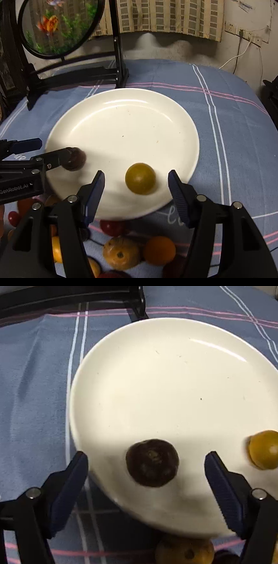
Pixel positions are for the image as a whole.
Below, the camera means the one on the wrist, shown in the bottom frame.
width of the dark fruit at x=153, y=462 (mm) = 41
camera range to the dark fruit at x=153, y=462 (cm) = 14.7
